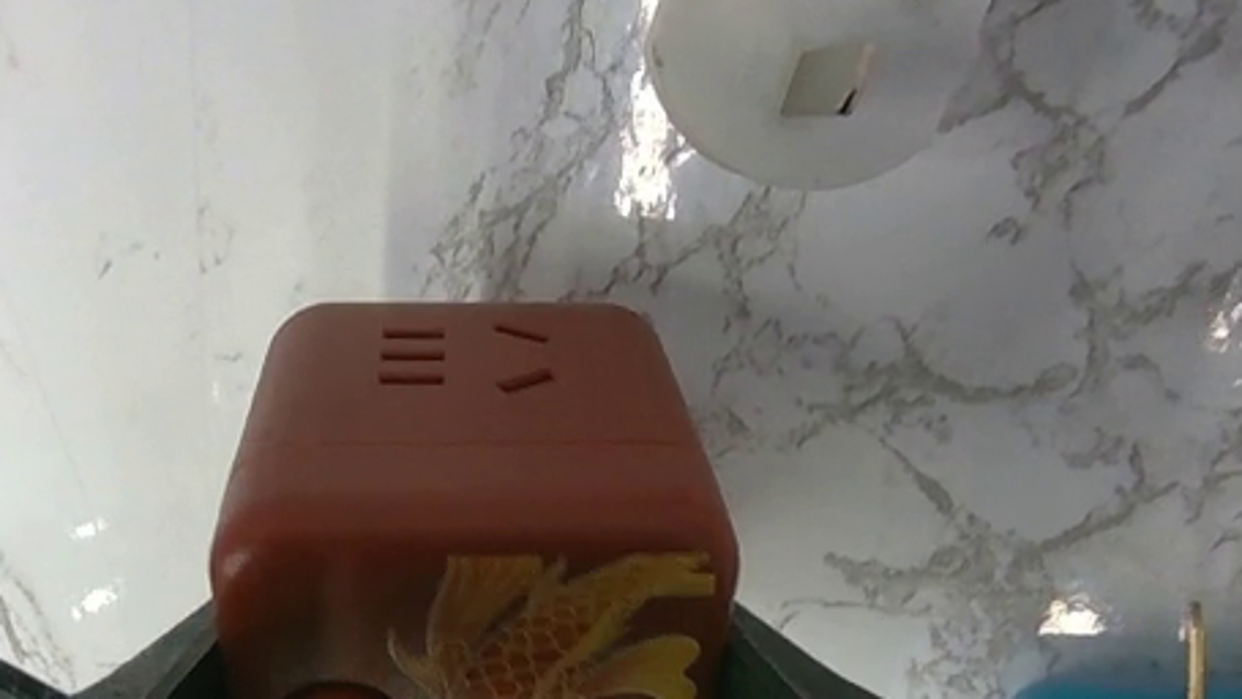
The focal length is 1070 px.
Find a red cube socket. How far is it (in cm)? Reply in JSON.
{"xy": [476, 558], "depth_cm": 10.5}
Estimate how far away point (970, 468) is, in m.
0.152
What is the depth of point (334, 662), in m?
0.112
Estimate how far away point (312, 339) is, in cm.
13.3
